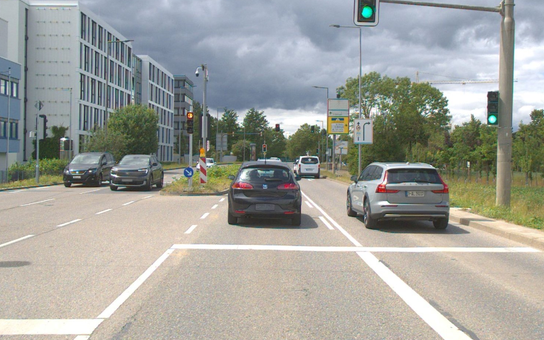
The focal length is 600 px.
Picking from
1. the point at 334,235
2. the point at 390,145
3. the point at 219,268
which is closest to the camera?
the point at 219,268

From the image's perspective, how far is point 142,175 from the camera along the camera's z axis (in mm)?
27618

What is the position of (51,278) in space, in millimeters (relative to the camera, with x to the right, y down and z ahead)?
(-2787, 1304, 7572)

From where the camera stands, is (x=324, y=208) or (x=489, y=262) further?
(x=324, y=208)

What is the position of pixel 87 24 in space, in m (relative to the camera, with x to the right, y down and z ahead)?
(-22.82, -17.18, 73.29)

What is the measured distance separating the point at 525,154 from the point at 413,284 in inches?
1888

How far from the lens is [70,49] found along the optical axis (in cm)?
7065

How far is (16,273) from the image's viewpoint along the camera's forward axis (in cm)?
798

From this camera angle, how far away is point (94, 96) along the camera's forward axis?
7738cm

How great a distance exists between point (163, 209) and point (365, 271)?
1058cm

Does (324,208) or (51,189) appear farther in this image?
(51,189)

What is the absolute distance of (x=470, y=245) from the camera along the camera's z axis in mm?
10968

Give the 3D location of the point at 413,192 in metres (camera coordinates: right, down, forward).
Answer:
(3.03, 0.46, 12.75)

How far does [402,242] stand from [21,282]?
6929 mm

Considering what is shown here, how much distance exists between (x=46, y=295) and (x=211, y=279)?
1998 millimetres

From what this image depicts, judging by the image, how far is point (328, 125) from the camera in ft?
200

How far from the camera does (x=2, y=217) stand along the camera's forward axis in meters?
15.4

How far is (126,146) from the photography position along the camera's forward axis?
154 feet

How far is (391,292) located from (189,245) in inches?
178

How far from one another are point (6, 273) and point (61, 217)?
7839mm

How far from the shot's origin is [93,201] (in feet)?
69.9

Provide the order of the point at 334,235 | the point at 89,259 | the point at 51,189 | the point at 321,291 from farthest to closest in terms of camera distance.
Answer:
the point at 51,189, the point at 334,235, the point at 89,259, the point at 321,291
